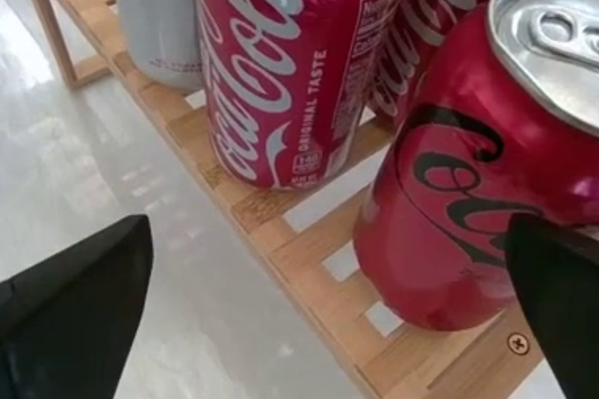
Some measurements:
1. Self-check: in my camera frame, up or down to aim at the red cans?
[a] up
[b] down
a
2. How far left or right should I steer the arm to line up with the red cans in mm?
6 mm to the left.
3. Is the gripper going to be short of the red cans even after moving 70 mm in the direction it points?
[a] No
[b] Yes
a
